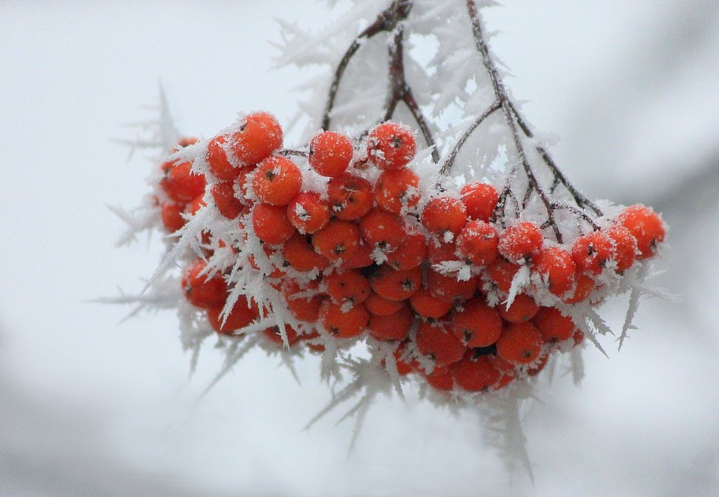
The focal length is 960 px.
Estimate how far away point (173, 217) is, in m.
0.231
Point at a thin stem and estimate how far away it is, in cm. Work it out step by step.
Pixel: (465, 137)
Edges: (439, 173), (497, 100)
Size in the image = √((497 - 439)² + (173 - 100)²) = 93 px
True size ≈ 1.9 cm
Depth = focal length · true size / size in the image = 960 · 1.9 / 93 = 19.6 cm
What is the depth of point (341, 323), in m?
0.188
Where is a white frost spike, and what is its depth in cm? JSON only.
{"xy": [518, 283], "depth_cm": 16.9}
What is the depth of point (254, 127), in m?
0.169
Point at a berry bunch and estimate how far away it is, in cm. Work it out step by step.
Pixel: (386, 256)
Edges: (159, 205), (623, 288)
Size in the image = √((623 - 159)² + (288 - 205)²) = 471 px
True size ≈ 8.7 cm
Depth = focal length · true size / size in the image = 960 · 8.7 / 471 = 17.7 cm
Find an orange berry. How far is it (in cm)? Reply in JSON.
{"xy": [643, 229], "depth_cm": 17.9}
